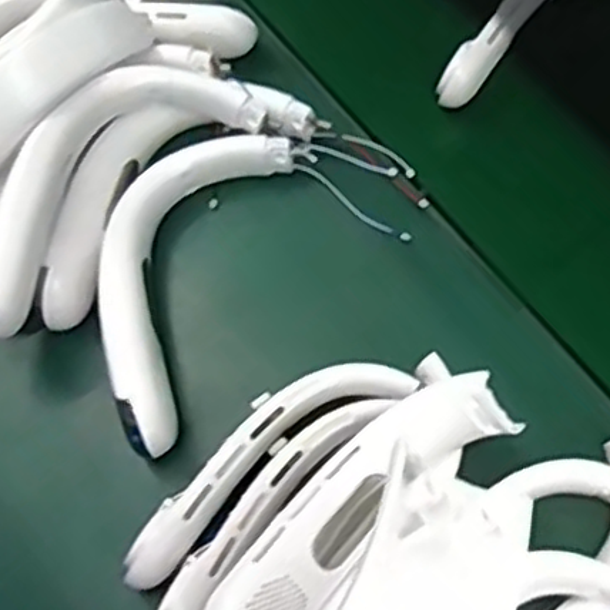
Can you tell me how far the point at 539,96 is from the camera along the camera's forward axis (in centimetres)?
86.7

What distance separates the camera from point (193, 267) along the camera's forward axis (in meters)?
0.614

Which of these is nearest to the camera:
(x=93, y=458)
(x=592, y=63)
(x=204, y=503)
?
(x=204, y=503)

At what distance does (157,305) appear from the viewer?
0.593m

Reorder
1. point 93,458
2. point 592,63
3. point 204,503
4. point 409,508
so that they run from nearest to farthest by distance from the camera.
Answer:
point 409,508
point 204,503
point 93,458
point 592,63

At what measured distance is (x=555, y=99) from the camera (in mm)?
864

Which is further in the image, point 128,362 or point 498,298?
point 498,298

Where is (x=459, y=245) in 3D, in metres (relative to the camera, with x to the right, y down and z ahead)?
(0.108, -0.042, 0.599)

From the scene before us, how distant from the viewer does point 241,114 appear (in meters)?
0.578

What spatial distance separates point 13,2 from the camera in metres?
0.639

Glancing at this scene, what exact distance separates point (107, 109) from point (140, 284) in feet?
0.384

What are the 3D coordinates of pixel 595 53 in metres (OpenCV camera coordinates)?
(0.294, -0.254, 0.842)

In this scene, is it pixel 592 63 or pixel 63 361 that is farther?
pixel 592 63

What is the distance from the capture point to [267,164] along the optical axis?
60.9 centimetres

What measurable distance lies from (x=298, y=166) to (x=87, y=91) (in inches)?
6.08

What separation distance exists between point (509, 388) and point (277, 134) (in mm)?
242

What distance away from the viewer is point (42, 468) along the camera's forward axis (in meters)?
0.581

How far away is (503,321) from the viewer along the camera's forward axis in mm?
604

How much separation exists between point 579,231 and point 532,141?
0.105 meters

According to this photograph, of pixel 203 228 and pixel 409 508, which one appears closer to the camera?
pixel 409 508

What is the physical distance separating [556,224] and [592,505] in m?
0.417

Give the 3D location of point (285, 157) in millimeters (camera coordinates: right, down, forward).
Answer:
(-13, -104, 603)

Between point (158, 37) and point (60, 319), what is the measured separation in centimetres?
21.6
